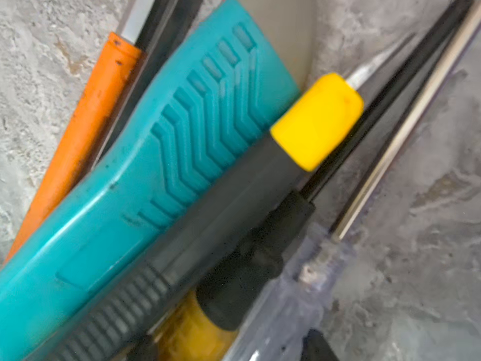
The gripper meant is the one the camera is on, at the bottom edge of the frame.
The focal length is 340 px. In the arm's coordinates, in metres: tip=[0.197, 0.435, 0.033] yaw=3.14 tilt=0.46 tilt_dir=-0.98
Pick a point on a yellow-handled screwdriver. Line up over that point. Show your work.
Yellow-handled screwdriver: at (188, 355)
Where the gripper would land: (222, 348)
Gap right in the image ≈ -0.009 m
Gap up in the image ≈ -0.002 m
Image right, in the arm's axes = (cos(yaw), sin(yaw)) = (cos(3.14), sin(3.14)) = (-1.000, 0.002)
Image up, in the arm's axes = (-sin(yaw), cos(yaw)) = (-0.002, -1.000)
Move = gap right × image right + gap up × image up = -0.009 × (-1.000, 0.002) + (-0.002) × (-0.002, -1.000) = (0.009, 0.002) m
Target = tip + move = (0.197, 0.435) + (0.009, 0.002) = (0.206, 0.437) m
Length of the move = √(0.009² + 0.002²) = 0.009 m
Lined up already (within 0.02 m)? 0.009 < 0.02, so yes
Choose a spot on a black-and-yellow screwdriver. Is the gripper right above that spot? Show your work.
Black-and-yellow screwdriver: at (183, 262)
Where the gripper would land: (222, 348)
Gap right in the image ≈ -0.007 m
Gap up in the image ≈ 0.027 m
Image right, in the arm's axes = (cos(yaw), sin(yaw)) = (cos(3.14), sin(3.14)) = (-1.000, 0.002)
Image up, in the arm's axes = (-sin(yaw), cos(yaw)) = (-0.002, -1.000)
Move = gap right × image right + gap up × image up = -0.007 × (-1.000, 0.002) + 0.027 × (-0.002, -1.000) = (0.007, -0.027) m
Target = tip + move = (0.197, 0.435) + (0.007, -0.027) = (0.204, 0.408) m
Length of the move = √(0.007² + (-0.027)²) = 0.028 m
Lined up (within 0.02 m)? 0.028 ≥ 0.02, so no
